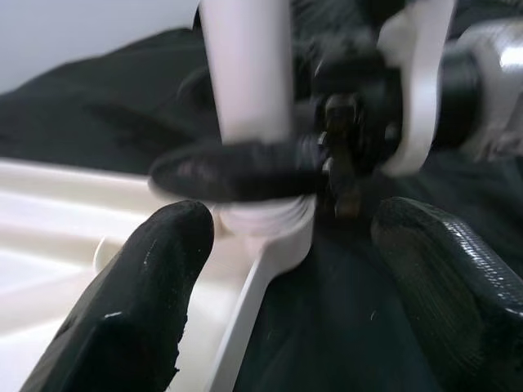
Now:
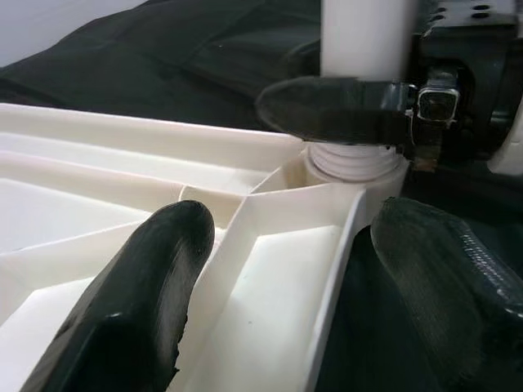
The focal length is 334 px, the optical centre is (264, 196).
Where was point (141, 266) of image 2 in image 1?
on the gripper
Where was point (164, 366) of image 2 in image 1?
on the gripper
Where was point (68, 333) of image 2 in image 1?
on the gripper
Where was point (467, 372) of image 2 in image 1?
on the gripper
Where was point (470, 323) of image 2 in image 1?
on the gripper
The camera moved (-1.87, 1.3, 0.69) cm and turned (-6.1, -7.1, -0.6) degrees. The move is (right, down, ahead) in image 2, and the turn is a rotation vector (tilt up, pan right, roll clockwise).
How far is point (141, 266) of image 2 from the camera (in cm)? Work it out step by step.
Match in image 1: it moves with the camera, so can't triangulate
Depth ≈ 6.4 cm
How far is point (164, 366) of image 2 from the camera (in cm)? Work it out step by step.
Match in image 1: it moves with the camera, so can't triangulate
Depth ≈ 6.6 cm
